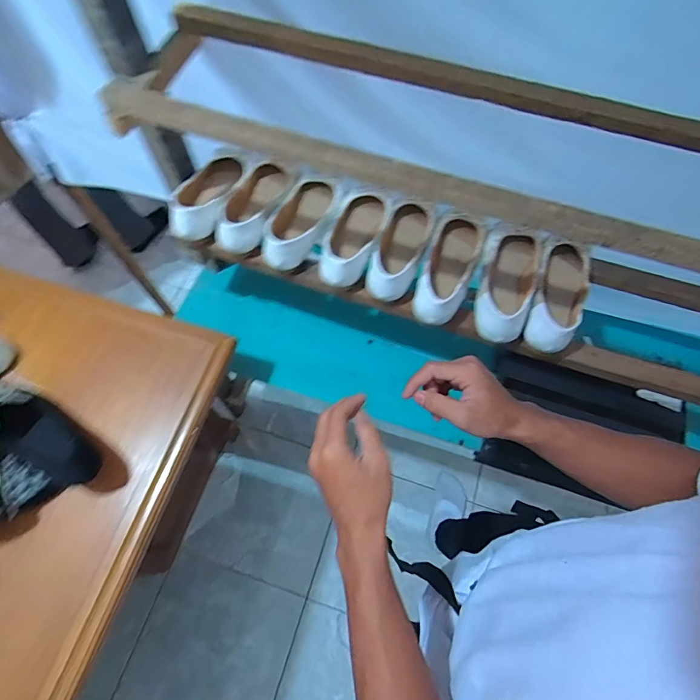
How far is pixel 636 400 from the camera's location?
2.758 feet

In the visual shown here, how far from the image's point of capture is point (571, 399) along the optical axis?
886 millimetres

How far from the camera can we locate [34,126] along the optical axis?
0.796 meters

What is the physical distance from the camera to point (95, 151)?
2.817 feet

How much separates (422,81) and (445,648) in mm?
672

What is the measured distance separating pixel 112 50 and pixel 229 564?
1217 millimetres

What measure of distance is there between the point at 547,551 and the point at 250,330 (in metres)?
0.663

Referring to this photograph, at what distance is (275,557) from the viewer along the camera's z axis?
127.6cm

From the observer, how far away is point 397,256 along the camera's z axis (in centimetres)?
69.2

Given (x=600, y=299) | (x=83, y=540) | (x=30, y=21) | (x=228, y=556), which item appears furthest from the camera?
(x=228, y=556)

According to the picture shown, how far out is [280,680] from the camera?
3.820ft

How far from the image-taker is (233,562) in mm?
1246

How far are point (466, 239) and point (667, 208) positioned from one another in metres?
0.281

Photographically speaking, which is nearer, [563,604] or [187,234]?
[563,604]

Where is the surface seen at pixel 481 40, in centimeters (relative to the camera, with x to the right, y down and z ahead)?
(16.5, -38.9, 54.2)

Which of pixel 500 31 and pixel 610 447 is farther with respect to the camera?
pixel 500 31

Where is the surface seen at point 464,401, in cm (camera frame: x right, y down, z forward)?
(11.6, 5.2, 43.6)

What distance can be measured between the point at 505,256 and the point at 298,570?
3.480ft

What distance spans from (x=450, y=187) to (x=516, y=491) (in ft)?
3.773

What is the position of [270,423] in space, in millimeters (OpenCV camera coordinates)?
(-262, 244, 1433)

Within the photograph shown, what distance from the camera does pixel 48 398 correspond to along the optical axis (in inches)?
26.11

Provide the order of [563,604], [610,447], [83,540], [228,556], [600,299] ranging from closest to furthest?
1. [563,604]
2. [610,447]
3. [83,540]
4. [600,299]
5. [228,556]

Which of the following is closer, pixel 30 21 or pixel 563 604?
pixel 563 604
